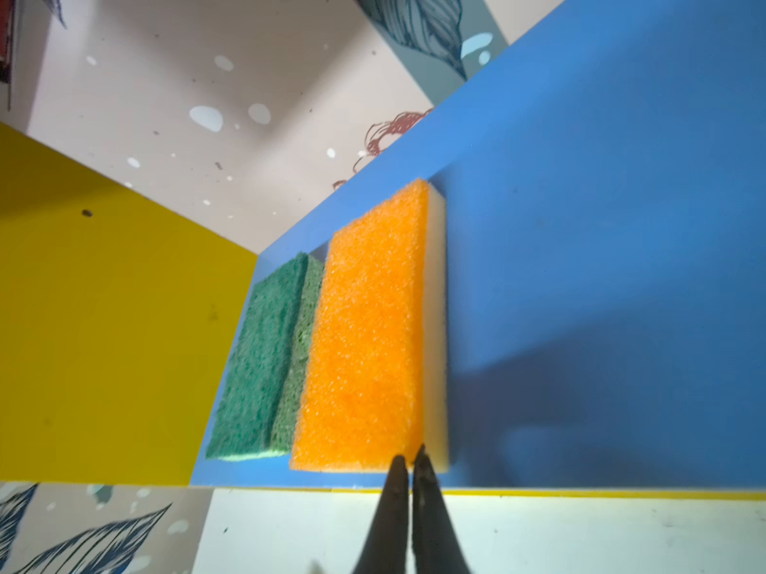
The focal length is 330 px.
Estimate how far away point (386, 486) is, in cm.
7.9
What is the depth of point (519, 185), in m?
0.14
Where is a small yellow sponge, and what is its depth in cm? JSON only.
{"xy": [374, 398], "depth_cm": 12.0}
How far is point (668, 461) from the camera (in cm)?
7.5
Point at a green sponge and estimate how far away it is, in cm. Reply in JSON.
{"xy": [267, 360], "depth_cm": 19.1}
